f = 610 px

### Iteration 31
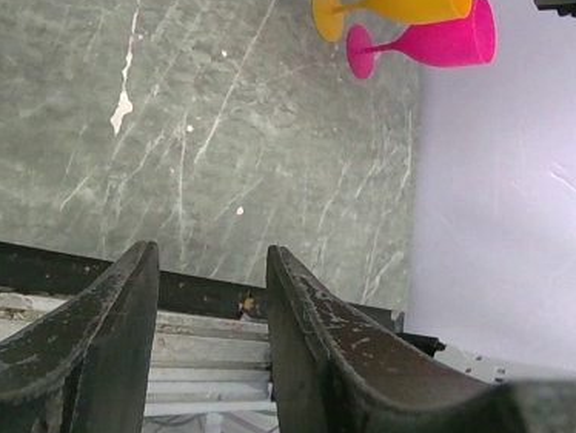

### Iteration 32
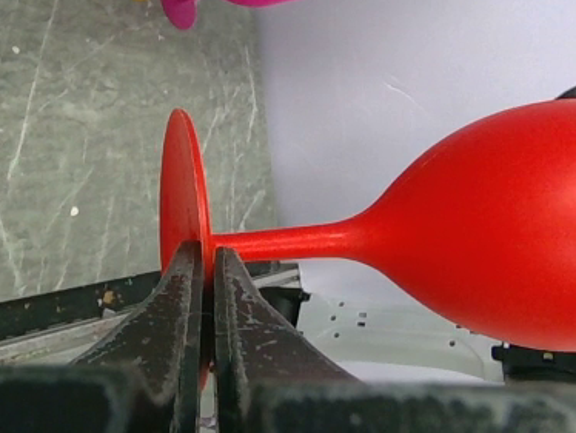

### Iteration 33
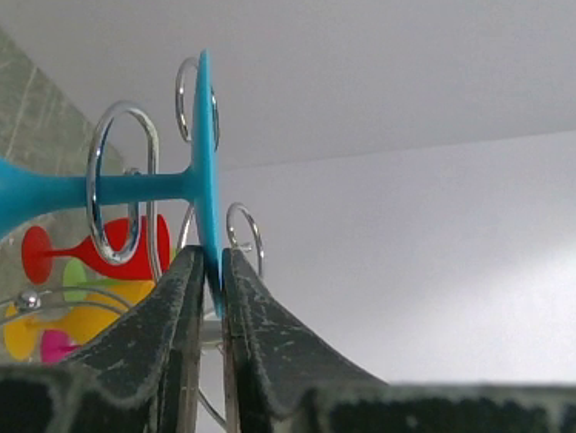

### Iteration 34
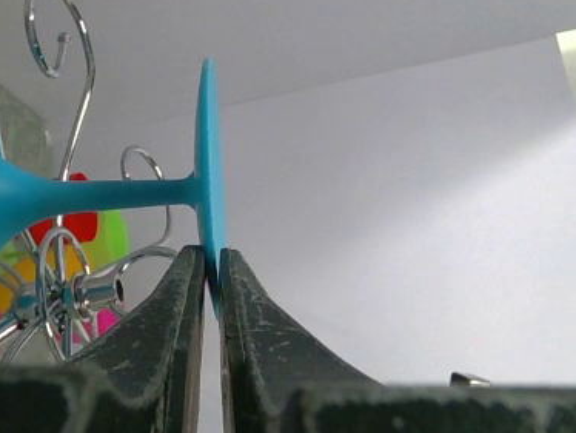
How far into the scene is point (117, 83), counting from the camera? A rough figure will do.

Close to 91 cm.

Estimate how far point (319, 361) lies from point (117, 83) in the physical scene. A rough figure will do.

Around 90 cm, point to point.

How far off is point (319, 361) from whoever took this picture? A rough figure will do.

Approximately 8 cm.

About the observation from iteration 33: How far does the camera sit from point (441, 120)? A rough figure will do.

Roughly 98 cm from the viewpoint.

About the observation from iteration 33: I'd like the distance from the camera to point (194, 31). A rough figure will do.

73 cm, roughly.

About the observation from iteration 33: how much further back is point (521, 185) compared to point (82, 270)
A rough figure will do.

Point (521, 185) is farther by 26 cm.

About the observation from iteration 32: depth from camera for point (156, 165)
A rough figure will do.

Depth: 68 cm.

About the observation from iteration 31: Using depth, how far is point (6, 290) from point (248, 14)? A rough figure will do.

It's about 38 cm.

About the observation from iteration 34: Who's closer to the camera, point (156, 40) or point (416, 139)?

It's point (156, 40).

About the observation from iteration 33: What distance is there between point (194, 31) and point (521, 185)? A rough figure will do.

Close to 60 cm.

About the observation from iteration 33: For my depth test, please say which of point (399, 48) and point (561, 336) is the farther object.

Point (561, 336) is further.

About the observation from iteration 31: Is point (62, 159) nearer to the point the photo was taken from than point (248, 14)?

yes

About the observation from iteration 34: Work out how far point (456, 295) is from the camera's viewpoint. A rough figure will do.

96 cm, roughly.

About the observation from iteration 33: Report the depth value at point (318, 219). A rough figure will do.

Looks like 106 cm.

